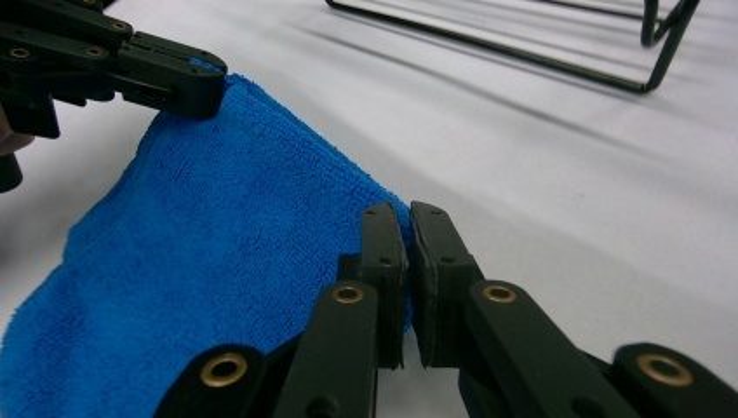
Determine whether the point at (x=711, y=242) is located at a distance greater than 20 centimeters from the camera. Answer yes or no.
no

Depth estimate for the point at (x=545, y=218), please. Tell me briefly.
The depth is 13.6 centimeters.

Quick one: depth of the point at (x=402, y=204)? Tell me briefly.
It's roughly 11.7 centimeters from the lens.

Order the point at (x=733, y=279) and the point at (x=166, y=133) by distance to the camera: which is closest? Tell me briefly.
Pretty sure it's the point at (x=733, y=279).

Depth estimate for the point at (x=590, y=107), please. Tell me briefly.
15.3 centimeters from the camera.

